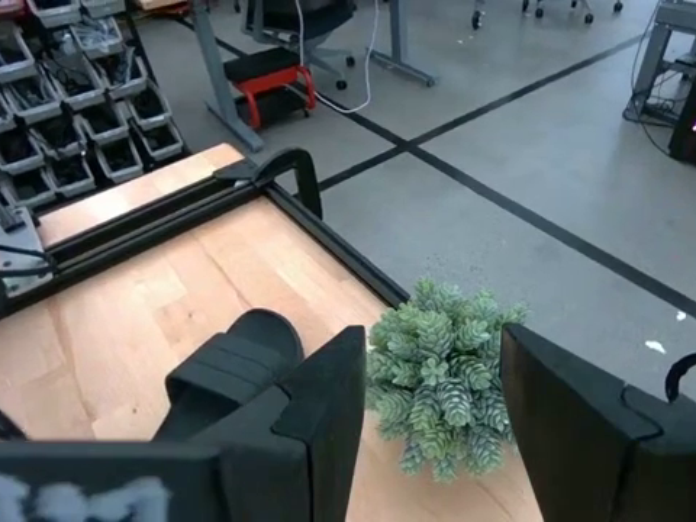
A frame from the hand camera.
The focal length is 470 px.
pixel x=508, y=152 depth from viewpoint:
2.3m
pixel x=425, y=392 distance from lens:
0.3m
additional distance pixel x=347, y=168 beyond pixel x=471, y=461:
2.0m
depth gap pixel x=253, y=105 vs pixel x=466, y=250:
0.7m
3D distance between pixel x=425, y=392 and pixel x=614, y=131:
2.6m
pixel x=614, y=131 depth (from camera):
2.4m
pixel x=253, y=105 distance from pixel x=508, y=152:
1.4m
